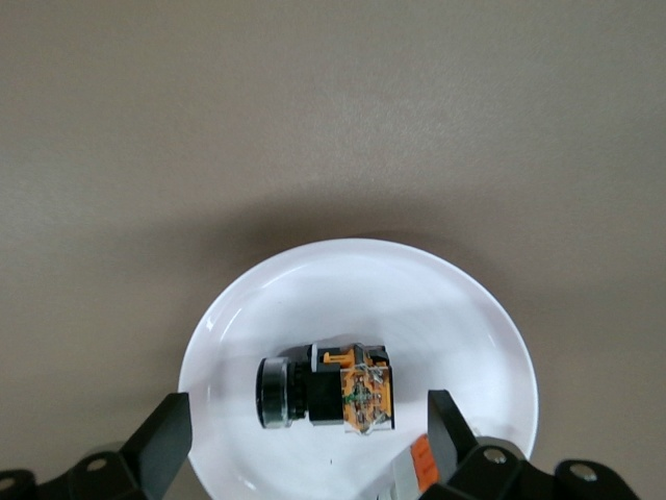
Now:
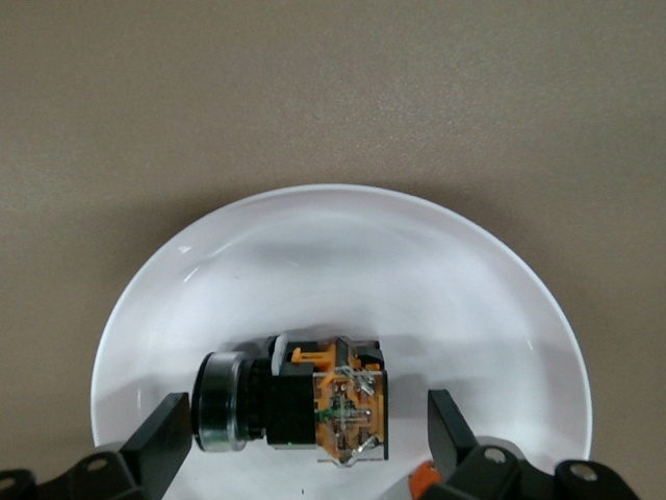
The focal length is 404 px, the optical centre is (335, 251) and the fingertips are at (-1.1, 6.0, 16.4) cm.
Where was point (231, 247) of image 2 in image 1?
[275, 281]
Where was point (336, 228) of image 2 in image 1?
[351, 266]
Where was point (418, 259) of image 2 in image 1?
[411, 286]
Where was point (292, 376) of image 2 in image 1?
[325, 372]
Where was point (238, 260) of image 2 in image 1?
[280, 291]
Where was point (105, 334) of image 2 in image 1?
[190, 346]
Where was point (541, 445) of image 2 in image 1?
[506, 418]
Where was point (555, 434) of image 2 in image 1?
[515, 411]
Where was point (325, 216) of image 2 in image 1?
[342, 258]
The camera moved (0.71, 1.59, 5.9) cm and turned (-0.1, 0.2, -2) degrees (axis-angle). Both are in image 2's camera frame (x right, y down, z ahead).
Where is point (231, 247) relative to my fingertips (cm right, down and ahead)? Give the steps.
Match in image 1: (275, 281)
Lens distortion: small
With the camera's turn undone = (275, 281) rotated by (0.1, -0.2, 2) degrees = (273, 278)
Disparity in x = 273 - 231 = 42 px
Pixels from centre = 273 - 335 = -62 px
Depth = (focal length × move right - pixels from centre × move ahead) / disparity = (404 × 0.71 - (-62) × 5.9) / 42 = (286.84 - (-365.8)) / 42 = 652.64 / 42 = 15.5 cm
Right of the camera = (x - centre x) × depth / focal length = (231 - 335) × 15.5 / 404 = -4.0 cm
Down from the camera = (y - centre y) × depth / focal length = (247 - 251) × 15.5 / 404 = -0.2 cm
Offset = (right, down, depth) - fingertips = (-4.0, -0.2, 15.5) - (-1.1, 6.0, 16.4) = (-2.9, -6.2, -0.9) cm
Between the fingers? no
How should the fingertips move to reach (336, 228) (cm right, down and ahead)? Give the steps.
Match in image 1: (351, 266)
Lens distortion: small
With the camera's turn undone = (351, 266) rotated by (0.1, -0.2, 2) degrees = (349, 266)
Disparity in y = 266 - 228 = 38 px
Pixels from centre = 266 - 251 = 15 px
Depth = (focal length × move down - pixels from centre × move ahead) / disparity = (404 × 1.59 - 15 × 5.9) / 38 = (642.36 - 88.5) / 38 = 553.86 / 38 = 14.6 cm
Right of the camera = (x - centre x) × depth / focal length = (336 - 335) × 14.6 / 404 = 0.0 cm
Down from the camera = (y - centre y) × depth / focal length = (228 - 251) × 14.6 / 404 = -0.8 cm
Offset = (right, down, depth) - fingertips = (0.0, -0.8, 14.6) - (-1.1, 6.0, 16.4) = (1.1, -6.8, -1.8) cm
Between the fingers? no
